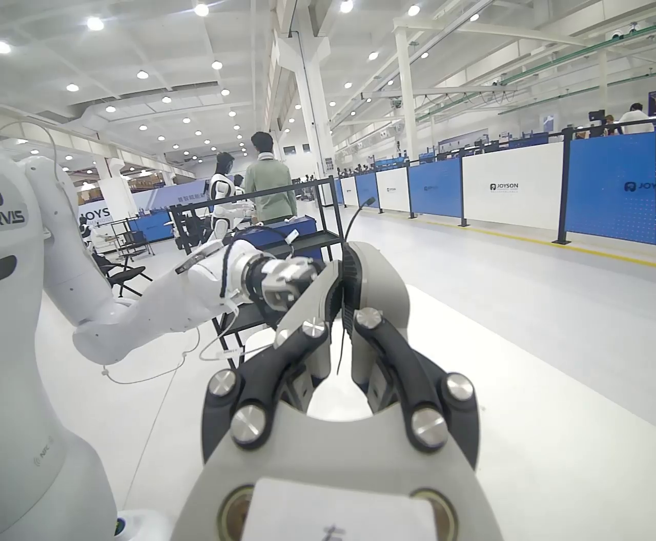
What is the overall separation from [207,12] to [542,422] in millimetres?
5168

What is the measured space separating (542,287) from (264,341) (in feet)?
7.013

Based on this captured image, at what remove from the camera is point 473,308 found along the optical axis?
180.3 cm

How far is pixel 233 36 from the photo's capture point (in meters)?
3.704

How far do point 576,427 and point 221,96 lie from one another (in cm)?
691.0

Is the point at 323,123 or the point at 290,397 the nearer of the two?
the point at 290,397

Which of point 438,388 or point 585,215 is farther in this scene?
point 585,215

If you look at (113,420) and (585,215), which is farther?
(585,215)

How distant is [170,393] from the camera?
5.288ft

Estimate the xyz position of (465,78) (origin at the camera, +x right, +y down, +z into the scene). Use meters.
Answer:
(2.849, -4.133, 5.298)

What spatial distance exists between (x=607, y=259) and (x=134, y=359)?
427.9 centimetres

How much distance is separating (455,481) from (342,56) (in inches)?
232.59

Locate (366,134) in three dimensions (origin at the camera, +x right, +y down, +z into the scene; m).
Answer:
(0.690, -2.974, 5.669)

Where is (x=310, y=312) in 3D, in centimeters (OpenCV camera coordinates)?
(-1.0, 1.9, 9.4)

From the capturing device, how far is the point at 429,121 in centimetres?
548.7

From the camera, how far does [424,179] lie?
13.101 ft

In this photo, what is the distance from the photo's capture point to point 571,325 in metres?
1.451

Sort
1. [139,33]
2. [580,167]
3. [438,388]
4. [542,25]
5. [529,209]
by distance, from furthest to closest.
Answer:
[542,25] > [139,33] > [529,209] > [580,167] > [438,388]

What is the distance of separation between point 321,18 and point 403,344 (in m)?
4.867

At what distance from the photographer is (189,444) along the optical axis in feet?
4.021

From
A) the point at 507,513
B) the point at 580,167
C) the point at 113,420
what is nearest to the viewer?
the point at 507,513

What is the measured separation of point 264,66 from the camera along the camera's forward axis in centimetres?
460.8

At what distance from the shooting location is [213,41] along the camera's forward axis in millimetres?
3706
